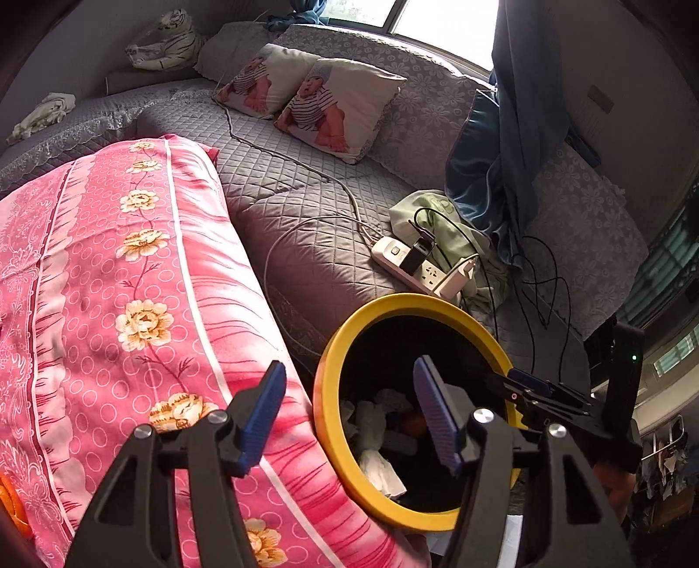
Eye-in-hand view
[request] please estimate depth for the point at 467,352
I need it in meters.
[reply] 0.342 m.
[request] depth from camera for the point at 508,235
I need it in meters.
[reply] 0.602 m.
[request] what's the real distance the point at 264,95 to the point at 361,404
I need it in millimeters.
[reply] 1101 mm.
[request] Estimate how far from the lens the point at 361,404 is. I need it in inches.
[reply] 15.2 in.
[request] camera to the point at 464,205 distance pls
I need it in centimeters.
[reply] 62.3 cm.
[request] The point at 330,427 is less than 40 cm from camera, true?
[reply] Yep.
